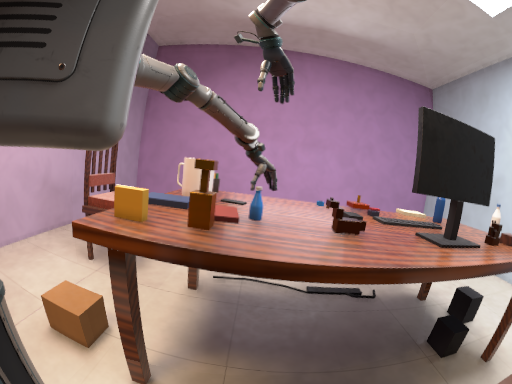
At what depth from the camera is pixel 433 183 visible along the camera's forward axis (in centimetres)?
76.9

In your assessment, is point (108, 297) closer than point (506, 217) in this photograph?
Yes

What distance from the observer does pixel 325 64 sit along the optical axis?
3811 millimetres

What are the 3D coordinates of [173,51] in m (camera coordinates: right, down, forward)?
(-1.635, -2.784, 3.856)

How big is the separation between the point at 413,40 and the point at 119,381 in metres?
4.67

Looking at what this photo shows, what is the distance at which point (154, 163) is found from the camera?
161.62 inches

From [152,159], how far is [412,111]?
526.2 centimetres

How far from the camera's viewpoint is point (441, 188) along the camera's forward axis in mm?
769

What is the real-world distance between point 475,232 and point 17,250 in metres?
3.77

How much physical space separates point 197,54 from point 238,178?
254.7cm

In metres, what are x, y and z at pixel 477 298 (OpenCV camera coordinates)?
(1.744, 0.839, 1.106)

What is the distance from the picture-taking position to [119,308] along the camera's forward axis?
0.64 meters

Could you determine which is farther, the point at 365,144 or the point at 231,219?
the point at 365,144

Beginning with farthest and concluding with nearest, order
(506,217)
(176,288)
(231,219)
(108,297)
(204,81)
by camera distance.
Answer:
(204,81) > (506,217) > (176,288) > (108,297) > (231,219)

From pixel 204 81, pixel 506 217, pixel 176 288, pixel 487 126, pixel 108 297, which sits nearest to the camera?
pixel 108 297

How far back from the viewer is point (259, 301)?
1595 millimetres

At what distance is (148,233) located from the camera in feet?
1.88

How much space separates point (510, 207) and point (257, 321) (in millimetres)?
3608

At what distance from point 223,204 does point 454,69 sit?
4566mm

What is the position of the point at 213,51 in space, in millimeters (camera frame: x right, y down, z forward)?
(-808, -2671, 3844)

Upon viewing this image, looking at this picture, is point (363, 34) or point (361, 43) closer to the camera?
point (363, 34)

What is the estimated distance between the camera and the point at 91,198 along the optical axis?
162.8 cm

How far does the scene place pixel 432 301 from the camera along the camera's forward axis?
5.107ft
